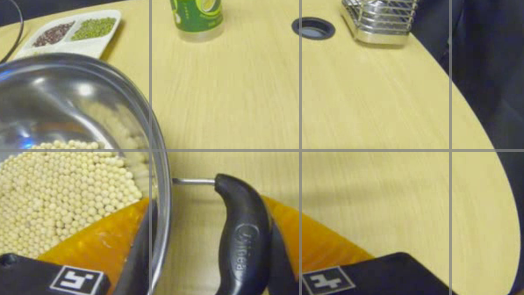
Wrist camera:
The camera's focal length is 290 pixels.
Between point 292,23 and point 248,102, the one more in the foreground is point 248,102.
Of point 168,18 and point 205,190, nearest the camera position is point 205,190.
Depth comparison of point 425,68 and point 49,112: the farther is point 425,68.
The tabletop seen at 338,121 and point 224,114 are 10.1 centimeters apart.
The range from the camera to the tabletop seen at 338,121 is 23.9 centimeters.
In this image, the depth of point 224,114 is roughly 24.5 centimeters.
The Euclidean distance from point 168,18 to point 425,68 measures 35.4 centimeters.
